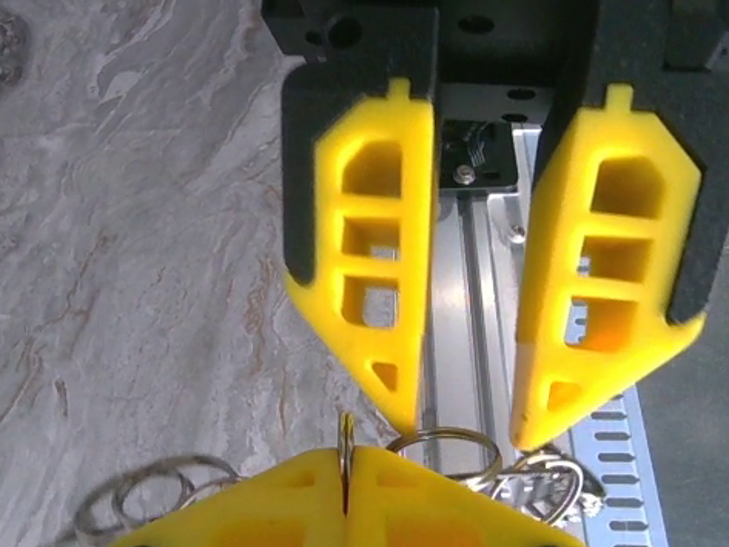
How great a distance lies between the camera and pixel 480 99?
0.474ft

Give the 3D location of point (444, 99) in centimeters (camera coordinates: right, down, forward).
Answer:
(1.9, -4.3, 14.8)

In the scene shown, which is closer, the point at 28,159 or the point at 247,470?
the point at 247,470

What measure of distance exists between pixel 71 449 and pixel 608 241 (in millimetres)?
325

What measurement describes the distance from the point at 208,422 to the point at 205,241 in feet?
0.382

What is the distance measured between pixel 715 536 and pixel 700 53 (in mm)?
299

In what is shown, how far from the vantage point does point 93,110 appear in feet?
1.425

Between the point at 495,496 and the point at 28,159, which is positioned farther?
the point at 28,159

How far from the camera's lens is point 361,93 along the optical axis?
0.327 feet

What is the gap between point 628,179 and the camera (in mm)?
103

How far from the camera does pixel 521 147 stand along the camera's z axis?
41.0 cm

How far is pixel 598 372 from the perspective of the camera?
0.105m

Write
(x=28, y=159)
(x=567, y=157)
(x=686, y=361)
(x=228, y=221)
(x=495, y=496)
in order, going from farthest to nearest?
1. (x=28, y=159)
2. (x=228, y=221)
3. (x=686, y=361)
4. (x=495, y=496)
5. (x=567, y=157)

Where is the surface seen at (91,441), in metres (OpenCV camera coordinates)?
(-0.154, 0.095, 0.334)

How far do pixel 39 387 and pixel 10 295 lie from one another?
0.224ft

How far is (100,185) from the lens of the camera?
1.332 ft

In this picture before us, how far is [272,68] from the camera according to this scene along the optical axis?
1.464ft
